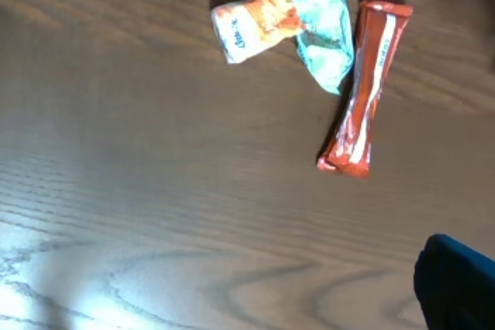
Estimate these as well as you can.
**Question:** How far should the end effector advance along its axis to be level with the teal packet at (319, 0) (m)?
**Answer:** 0.326 m

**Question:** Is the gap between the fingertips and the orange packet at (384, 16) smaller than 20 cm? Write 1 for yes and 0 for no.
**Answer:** 0

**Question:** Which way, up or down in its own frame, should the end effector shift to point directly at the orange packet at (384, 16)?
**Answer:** down

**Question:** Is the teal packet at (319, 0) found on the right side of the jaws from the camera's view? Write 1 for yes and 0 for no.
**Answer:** 1

